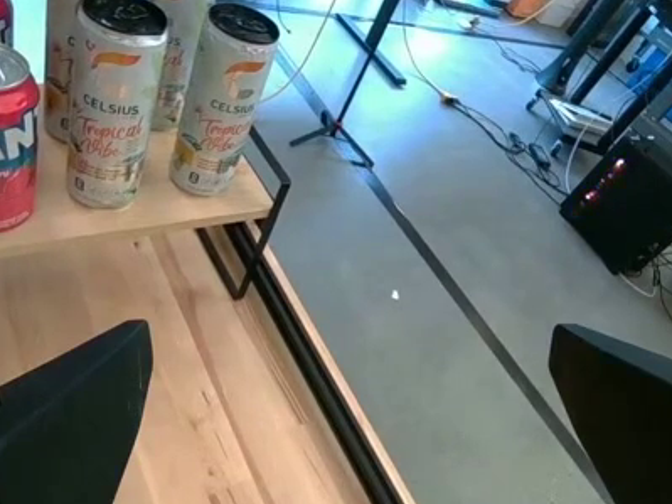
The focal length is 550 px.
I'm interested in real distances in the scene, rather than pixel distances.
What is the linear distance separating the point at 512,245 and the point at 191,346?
2.21 meters

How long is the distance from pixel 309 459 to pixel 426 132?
2650 millimetres

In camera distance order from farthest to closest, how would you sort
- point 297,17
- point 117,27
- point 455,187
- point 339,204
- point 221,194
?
point 297,17, point 455,187, point 339,204, point 221,194, point 117,27

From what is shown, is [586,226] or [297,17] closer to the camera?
[586,226]

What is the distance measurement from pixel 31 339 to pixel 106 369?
476 millimetres

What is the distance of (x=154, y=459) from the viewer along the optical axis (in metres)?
0.46

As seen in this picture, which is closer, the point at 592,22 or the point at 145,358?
the point at 145,358

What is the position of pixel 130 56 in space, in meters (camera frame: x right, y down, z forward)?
(-0.130, -0.124, 0.338)

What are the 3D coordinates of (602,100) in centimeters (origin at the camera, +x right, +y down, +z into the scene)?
(193.6, -110.6, 404.6)

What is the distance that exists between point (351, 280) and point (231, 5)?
160.6cm

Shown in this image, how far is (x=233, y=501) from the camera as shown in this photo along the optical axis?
0.46 m

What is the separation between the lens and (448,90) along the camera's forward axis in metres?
3.49

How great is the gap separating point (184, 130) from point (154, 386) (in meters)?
0.24

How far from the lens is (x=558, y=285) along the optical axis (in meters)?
2.47

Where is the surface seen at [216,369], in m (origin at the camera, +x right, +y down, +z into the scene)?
(-0.120, 0.118, 0.542)

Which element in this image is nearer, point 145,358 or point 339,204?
point 145,358

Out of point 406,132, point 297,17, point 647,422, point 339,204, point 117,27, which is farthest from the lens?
point 297,17

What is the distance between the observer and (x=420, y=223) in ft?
7.84

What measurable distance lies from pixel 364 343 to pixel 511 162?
5.847 feet

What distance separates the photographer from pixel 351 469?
0.53 m

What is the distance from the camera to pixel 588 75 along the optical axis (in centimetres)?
405.9

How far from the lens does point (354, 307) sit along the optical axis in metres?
1.89

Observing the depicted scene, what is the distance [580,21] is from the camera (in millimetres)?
5316
